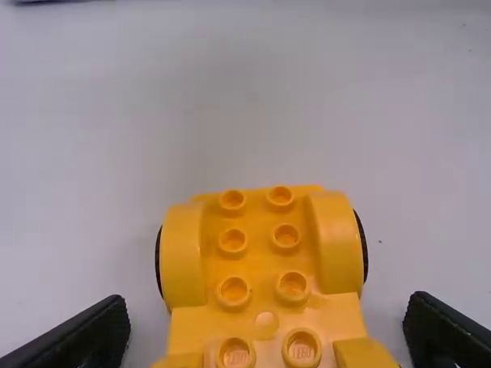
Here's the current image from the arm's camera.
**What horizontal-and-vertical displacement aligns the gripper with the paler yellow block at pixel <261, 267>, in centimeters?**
Left by 0.2 cm, then up by 1.2 cm.

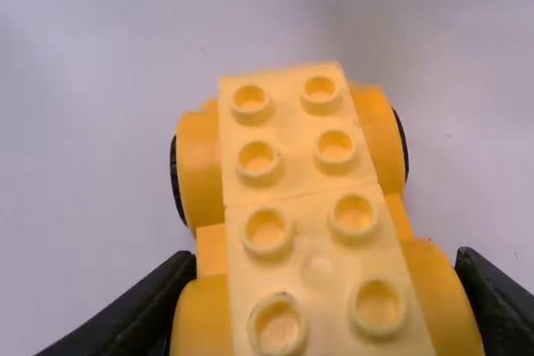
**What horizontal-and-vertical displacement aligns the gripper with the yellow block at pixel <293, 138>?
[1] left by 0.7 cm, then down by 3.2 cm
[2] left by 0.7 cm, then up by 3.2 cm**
2

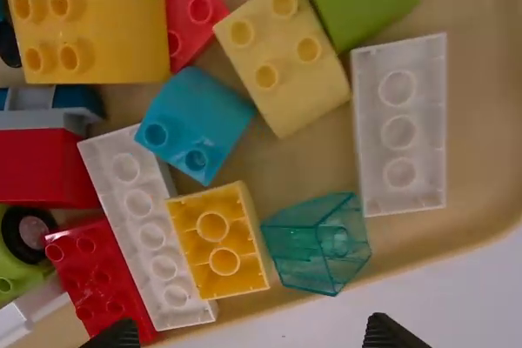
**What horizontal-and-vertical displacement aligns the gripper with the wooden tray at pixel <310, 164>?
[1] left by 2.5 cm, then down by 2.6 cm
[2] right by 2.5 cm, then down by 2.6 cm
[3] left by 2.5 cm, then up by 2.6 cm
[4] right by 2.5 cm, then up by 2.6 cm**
4

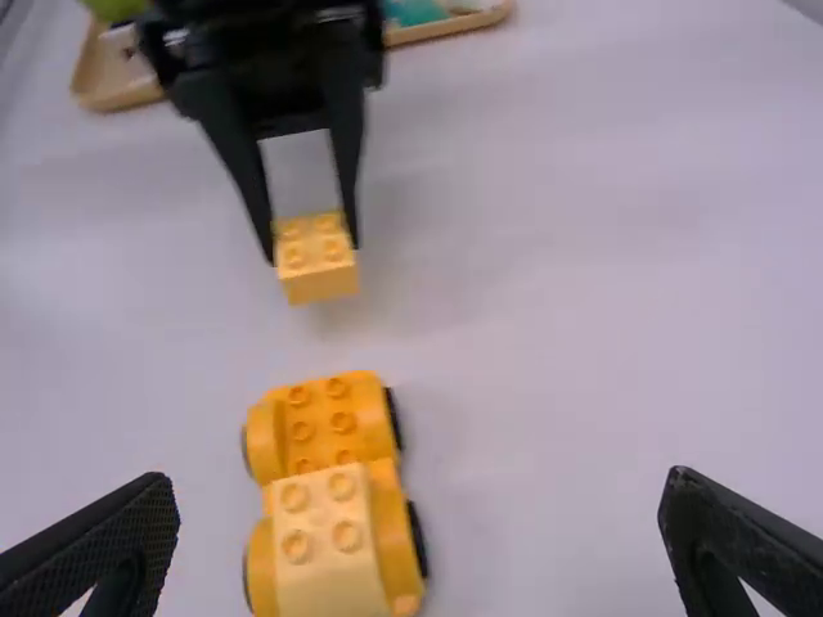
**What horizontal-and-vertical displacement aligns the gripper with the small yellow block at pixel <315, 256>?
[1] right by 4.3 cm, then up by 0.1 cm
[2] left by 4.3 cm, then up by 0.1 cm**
2

